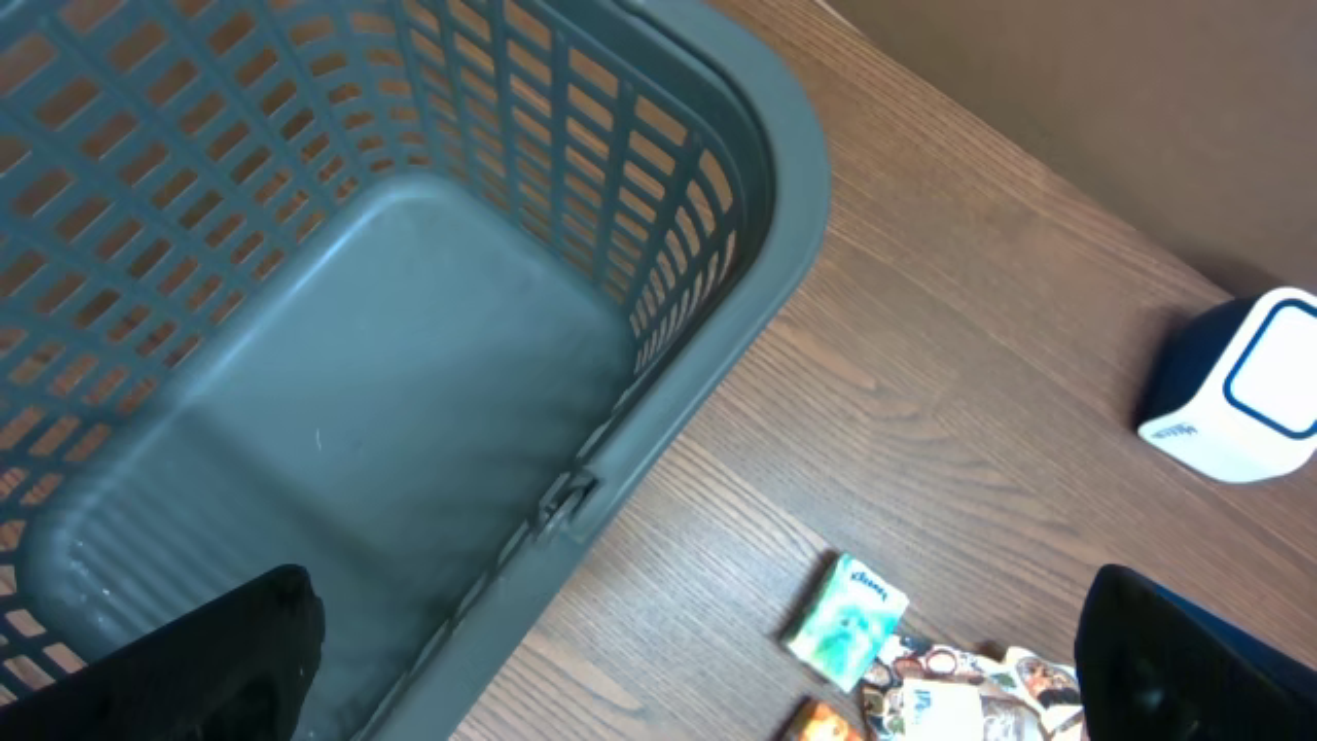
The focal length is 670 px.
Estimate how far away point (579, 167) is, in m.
0.346
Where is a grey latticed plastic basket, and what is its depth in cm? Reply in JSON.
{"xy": [414, 229], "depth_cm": 46.6}
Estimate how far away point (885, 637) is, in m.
0.445
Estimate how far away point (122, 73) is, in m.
0.281
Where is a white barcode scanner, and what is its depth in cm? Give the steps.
Location: (1227, 420)
Endpoints: (1227, 303), (1227, 480)
Apparent span = 480 - 303 = 177 px
Actual span ~ 13.2 cm
Depth = focal length * actual span / apparent span = 670 * 13.2 / 177 = 50.0 cm
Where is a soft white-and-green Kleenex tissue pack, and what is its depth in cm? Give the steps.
Location: (848, 624)
Endpoints: (815, 667), (877, 577)
Apparent span = sqrt((877 - 815)**2 + (667 - 577)**2) = 109 px
Actual span ~ 7.3 cm
Depth = focal length * actual span / apparent span = 670 * 7.3 / 109 = 44.9 cm
